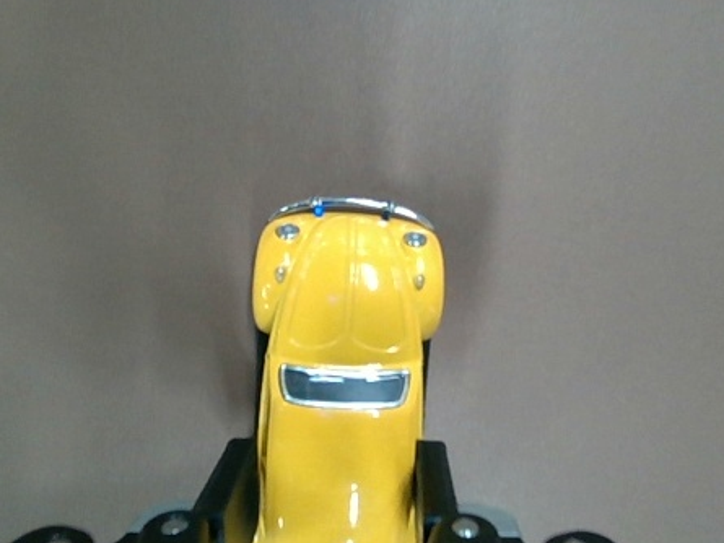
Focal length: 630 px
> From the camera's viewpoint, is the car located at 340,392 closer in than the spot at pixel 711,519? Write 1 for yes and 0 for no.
1
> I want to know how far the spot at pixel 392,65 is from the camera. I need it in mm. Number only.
159
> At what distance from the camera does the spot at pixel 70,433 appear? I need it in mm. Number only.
173
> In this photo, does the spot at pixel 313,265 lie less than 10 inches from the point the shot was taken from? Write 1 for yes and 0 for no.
1
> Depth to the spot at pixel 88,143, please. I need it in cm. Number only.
16.0
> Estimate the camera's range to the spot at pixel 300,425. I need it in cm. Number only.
14.4
